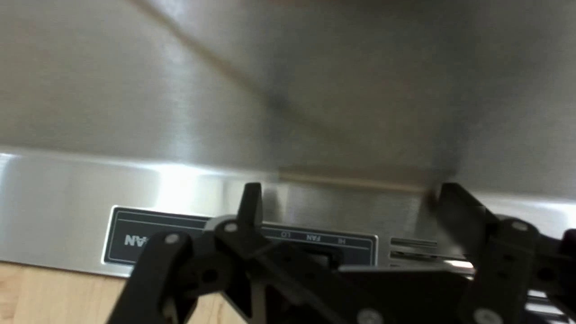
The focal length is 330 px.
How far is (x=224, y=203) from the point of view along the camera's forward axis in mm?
180

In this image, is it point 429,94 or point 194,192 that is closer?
point 429,94

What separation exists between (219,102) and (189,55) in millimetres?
25

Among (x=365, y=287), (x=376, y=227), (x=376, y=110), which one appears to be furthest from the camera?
(x=376, y=227)

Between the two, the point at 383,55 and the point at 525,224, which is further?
the point at 525,224

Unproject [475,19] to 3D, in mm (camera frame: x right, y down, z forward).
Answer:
(42, -33, 75)

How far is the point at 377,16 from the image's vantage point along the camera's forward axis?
0.078 m

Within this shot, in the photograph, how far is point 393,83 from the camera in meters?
0.101

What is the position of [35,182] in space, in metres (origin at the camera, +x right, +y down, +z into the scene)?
(-0.150, 0.011, 0.194)

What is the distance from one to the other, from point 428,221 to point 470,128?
0.065 m

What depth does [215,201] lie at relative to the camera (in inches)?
7.09

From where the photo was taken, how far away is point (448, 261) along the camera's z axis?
163 millimetres

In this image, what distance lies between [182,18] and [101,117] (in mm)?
85

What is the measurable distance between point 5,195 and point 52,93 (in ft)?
0.340

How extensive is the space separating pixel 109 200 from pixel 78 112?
5.9cm

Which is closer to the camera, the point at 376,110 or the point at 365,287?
the point at 365,287

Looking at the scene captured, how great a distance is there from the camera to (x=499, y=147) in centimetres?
12.6

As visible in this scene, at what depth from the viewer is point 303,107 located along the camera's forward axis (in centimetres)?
11.9

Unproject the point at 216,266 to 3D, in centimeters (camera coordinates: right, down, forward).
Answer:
(-2.6, 3.6, 11.4)

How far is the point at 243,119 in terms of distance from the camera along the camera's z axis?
133 millimetres

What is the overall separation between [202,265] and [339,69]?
78 mm

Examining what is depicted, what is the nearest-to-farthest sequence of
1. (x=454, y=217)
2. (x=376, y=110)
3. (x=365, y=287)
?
(x=365, y=287)
(x=376, y=110)
(x=454, y=217)

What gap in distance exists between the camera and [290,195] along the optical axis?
0.177 m
